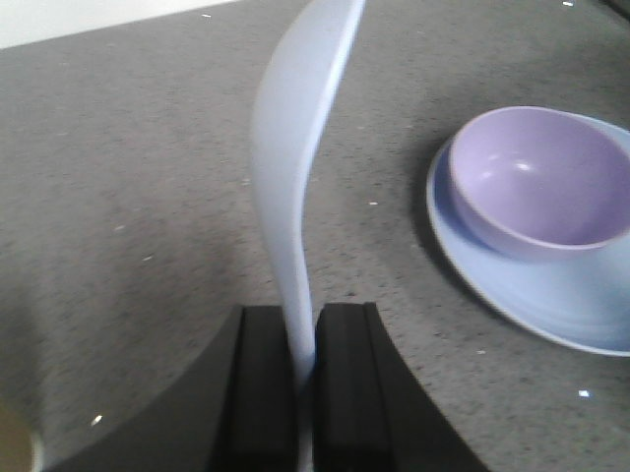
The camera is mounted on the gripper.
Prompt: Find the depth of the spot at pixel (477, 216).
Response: 333 millimetres

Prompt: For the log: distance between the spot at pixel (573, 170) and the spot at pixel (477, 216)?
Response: 122 millimetres

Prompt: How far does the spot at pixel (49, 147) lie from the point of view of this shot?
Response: 435 millimetres

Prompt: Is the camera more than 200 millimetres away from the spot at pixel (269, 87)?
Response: no

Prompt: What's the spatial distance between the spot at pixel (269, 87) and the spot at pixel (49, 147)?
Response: 408 millimetres

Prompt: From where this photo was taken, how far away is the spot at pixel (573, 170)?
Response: 394 millimetres

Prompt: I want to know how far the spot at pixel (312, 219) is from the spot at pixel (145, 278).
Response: 136 millimetres

